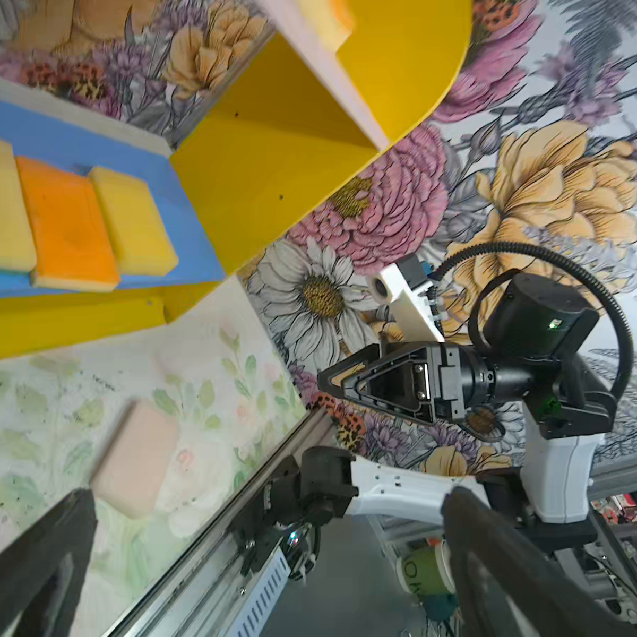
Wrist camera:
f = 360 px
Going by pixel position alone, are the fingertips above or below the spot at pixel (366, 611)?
above
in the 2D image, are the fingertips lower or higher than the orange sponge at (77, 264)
lower
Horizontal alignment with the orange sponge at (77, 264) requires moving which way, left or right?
left
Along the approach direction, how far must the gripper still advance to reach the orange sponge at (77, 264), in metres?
0.232 metres
